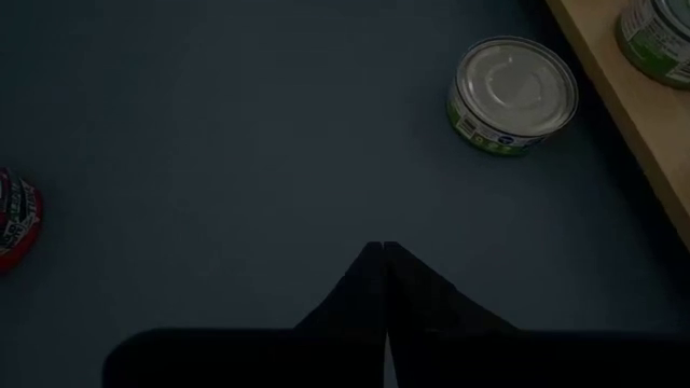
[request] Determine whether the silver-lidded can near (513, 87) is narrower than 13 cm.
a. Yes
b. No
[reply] a. Yes
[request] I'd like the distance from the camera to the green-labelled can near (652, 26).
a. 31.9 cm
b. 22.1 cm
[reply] b. 22.1 cm
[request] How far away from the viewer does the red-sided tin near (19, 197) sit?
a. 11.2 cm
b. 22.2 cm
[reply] b. 22.2 cm
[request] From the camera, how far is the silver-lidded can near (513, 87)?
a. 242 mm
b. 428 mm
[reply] a. 242 mm
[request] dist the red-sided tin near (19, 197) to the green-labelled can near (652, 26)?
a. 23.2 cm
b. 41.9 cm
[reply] b. 41.9 cm
